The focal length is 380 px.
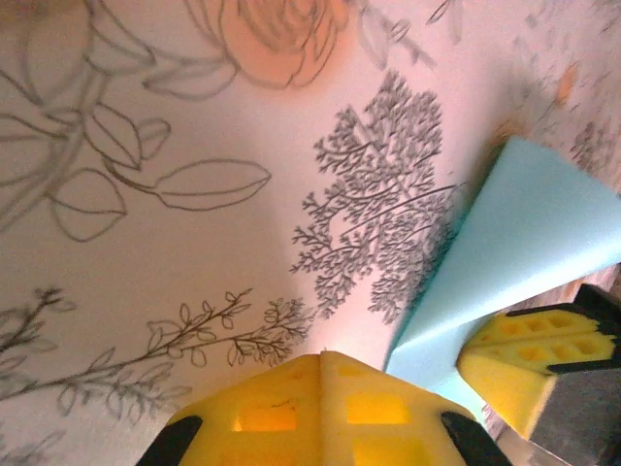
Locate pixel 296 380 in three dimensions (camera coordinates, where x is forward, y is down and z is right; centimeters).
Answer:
(7.7, 3.0, -0.4)

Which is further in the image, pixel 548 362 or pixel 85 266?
pixel 548 362

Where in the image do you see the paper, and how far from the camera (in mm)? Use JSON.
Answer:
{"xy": [529, 243], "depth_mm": 115}

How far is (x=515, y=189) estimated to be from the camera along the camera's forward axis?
4.59 inches

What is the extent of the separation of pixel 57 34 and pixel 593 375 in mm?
194

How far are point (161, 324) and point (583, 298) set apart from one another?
0.235 m

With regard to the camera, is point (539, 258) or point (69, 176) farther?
point (539, 258)

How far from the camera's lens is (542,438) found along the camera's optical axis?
0.529ft

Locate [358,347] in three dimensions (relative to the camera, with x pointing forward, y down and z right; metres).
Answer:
(0.113, 0.034, 0.013)

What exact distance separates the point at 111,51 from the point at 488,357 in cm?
17.9

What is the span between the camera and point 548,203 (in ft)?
0.365

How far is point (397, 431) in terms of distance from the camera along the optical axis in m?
0.059

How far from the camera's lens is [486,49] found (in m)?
0.102

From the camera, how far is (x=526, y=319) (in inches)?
7.47

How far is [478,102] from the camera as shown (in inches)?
4.29

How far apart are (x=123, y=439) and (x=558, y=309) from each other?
7.99 inches

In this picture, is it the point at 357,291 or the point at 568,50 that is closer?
the point at 357,291

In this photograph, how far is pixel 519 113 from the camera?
130 millimetres
